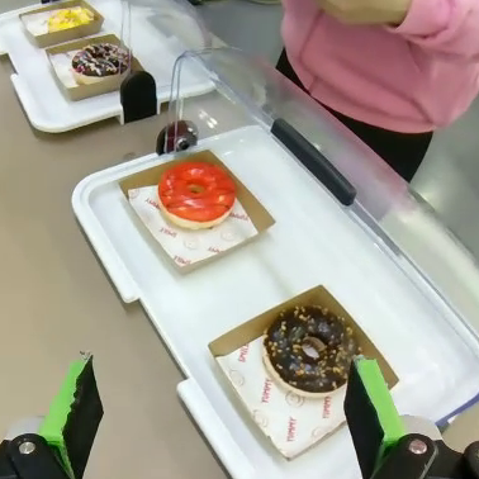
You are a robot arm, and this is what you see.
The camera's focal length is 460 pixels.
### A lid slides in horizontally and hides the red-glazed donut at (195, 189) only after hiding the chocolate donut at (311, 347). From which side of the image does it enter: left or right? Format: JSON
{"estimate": "right"}

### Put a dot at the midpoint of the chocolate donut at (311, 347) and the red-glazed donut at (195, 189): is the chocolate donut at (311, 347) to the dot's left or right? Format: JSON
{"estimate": "right"}

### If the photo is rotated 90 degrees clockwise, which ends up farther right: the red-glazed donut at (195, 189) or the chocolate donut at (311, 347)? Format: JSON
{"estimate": "the red-glazed donut"}

